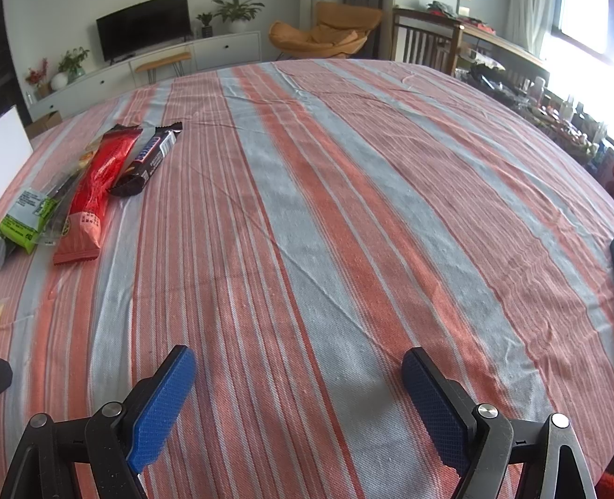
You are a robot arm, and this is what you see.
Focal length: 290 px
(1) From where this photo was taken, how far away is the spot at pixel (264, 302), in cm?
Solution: approximately 13.4 cm
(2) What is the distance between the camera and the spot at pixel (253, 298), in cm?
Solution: approximately 13.5 cm
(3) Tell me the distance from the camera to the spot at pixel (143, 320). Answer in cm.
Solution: approximately 12.4 cm
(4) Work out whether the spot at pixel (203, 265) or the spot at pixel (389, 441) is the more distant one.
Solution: the spot at pixel (203, 265)
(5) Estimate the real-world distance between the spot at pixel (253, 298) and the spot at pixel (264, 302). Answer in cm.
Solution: approximately 0.6 cm
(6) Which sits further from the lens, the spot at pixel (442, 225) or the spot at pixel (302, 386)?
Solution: the spot at pixel (442, 225)
